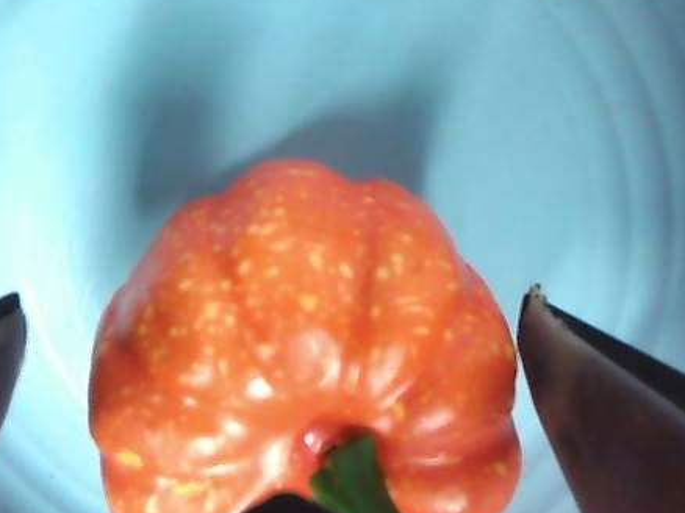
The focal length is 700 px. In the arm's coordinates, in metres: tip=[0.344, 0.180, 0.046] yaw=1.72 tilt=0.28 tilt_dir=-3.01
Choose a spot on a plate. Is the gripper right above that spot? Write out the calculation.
Plate: at (118, 5)
Spot straight below the gripper: (274, 312)
Gap right in the picture ≈ -0.034 m
Gap up in the picture ≈ 0.061 m
Picture right, in the arm's axes = (cos(yaw), sin(yaw)) = (cos(1.72), sin(1.72)) = (-0.149, 0.989)
Picture up, in the arm's axes = (-sin(yaw), cos(yaw)) = (-0.989, -0.149)
Move = gap right × picture right + gap up × picture up = -0.034 × (-0.149, 0.989) + 0.061 × (-0.989, -0.149) = (-0.055, -0.043) m
New position = tip + move = (0.344, 0.180) + (-0.055, -0.043) = (0.289, 0.137) m
Length of the move = √((-0.055)² + (-0.043)²) = 0.070 m
Lined up (within 0.02 m)? 0.070 ≥ 0.02, so no
